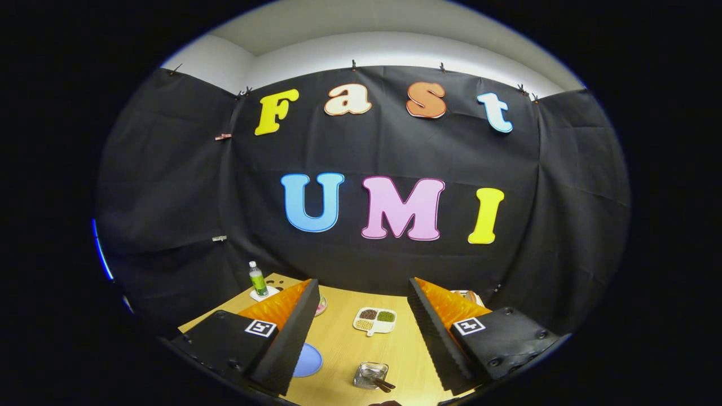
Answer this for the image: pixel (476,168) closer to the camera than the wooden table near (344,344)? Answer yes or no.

no

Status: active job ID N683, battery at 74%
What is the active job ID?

N683

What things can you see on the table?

A bottle, a white divided dish, a blue round item and a small metallic container

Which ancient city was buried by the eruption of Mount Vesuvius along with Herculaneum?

Pompeii

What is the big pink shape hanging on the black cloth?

It is a large cut-out letter M.

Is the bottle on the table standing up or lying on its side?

The bottle is standing upright.

